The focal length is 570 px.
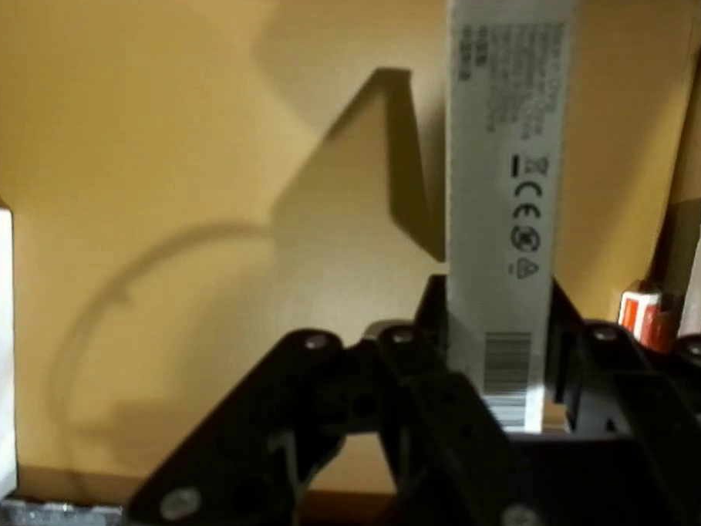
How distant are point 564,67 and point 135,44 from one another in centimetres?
37.7

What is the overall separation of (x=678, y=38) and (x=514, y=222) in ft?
1.302

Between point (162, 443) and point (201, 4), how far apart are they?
1.102 ft

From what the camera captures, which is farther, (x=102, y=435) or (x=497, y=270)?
(x=102, y=435)

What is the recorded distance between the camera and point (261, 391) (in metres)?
0.107

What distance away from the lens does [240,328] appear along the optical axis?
440 mm

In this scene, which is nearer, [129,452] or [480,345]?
[480,345]

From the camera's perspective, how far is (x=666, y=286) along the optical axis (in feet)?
1.499

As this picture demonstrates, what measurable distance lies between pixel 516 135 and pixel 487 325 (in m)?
0.049

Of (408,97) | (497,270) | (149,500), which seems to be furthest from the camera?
(408,97)

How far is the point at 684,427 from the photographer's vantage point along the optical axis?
0.087 meters

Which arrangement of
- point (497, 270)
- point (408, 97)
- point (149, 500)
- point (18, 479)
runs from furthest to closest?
1. point (18, 479)
2. point (408, 97)
3. point (497, 270)
4. point (149, 500)

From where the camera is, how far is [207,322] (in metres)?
0.441

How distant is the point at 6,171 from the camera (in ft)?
1.442

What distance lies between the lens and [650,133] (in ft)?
1.407

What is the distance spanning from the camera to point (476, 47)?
121mm

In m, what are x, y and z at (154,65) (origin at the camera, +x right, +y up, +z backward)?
(-0.140, 0.143, -0.417)

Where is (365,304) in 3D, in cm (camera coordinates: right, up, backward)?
(1.2, -3.2, -43.4)

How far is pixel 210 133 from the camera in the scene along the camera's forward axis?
420mm

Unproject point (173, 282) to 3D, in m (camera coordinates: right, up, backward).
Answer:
(-0.133, -0.015, -0.438)

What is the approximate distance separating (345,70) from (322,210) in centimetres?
10.3

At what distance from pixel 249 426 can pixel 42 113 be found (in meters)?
0.417
